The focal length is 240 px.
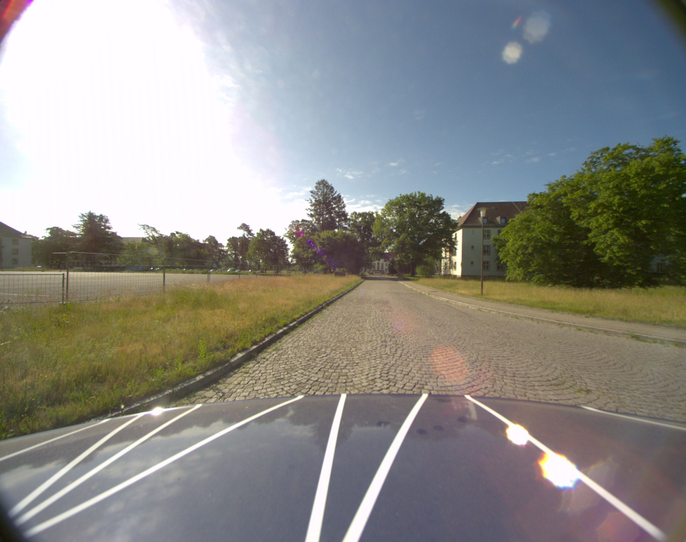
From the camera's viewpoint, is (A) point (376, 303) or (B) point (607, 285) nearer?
(A) point (376, 303)

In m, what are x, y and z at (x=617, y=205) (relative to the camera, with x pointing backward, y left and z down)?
(-16.01, -18.13, -4.52)

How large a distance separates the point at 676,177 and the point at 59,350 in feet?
102

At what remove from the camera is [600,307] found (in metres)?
8.87

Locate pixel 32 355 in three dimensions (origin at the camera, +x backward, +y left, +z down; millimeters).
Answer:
(-3626, 4697, 1222)

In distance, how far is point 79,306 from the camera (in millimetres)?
6485

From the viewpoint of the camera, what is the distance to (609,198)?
17013mm

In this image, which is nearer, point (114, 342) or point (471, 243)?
point (114, 342)

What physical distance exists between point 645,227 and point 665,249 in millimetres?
1678

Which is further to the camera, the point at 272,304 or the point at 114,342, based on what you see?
the point at 272,304

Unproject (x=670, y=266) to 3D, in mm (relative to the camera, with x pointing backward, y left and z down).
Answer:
(-17152, -23252, -482)

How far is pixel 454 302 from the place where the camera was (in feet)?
44.0

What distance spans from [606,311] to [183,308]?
14.5 meters

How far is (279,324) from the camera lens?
684cm

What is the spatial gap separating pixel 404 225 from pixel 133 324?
49.2 metres

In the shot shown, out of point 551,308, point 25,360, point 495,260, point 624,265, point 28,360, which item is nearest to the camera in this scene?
point 25,360

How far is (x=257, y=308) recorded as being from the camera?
7.75m

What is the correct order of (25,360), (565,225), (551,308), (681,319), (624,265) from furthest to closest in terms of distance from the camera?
(565,225), (624,265), (551,308), (681,319), (25,360)

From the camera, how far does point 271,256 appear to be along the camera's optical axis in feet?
191

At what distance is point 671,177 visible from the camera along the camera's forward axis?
656 inches

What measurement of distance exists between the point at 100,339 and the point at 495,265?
61.5 metres

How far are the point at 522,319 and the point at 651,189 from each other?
746 inches

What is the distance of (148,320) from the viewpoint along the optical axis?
21.5ft
